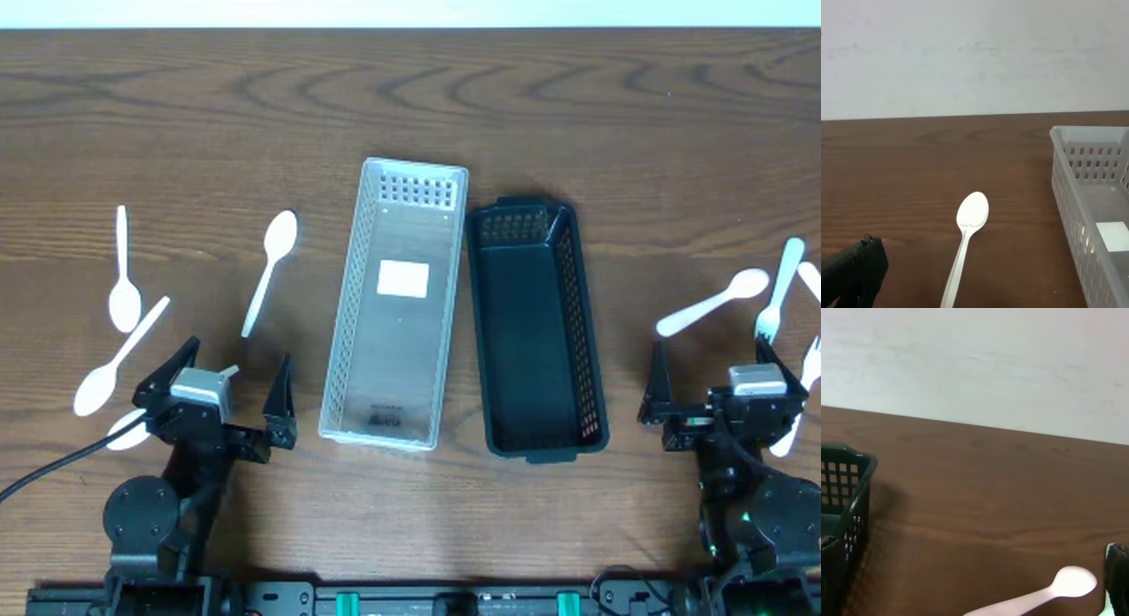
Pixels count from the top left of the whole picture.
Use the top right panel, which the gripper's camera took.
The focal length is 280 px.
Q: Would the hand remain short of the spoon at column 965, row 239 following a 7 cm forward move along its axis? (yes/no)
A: Yes.
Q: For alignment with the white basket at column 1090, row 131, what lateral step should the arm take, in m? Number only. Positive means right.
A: 0.106
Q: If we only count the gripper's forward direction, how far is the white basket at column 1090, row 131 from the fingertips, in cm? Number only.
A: 27.9
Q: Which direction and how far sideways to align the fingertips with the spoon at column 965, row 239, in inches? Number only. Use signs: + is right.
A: -2.0
